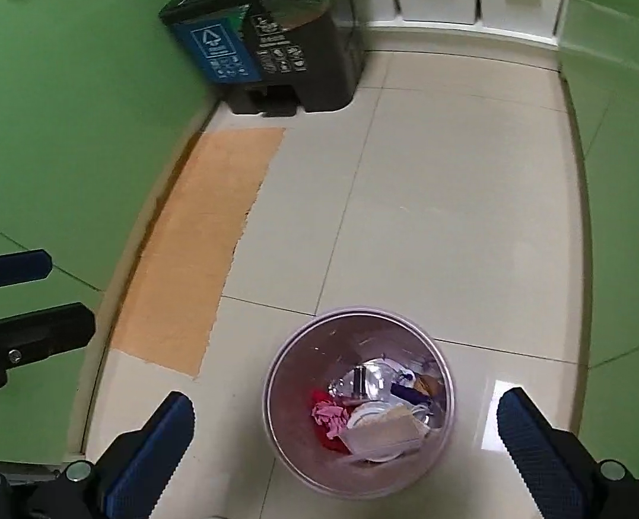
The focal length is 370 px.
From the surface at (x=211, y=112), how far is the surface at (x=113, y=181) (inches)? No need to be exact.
15 in
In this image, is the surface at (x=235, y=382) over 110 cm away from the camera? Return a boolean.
False
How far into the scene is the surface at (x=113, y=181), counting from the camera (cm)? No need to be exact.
It's 70 cm away.
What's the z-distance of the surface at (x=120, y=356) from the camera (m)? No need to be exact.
It's roughly 0.72 m from the lens.
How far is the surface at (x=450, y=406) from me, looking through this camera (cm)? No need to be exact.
Approximately 32 cm.
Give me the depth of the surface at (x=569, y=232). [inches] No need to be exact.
It's about 22 in away.
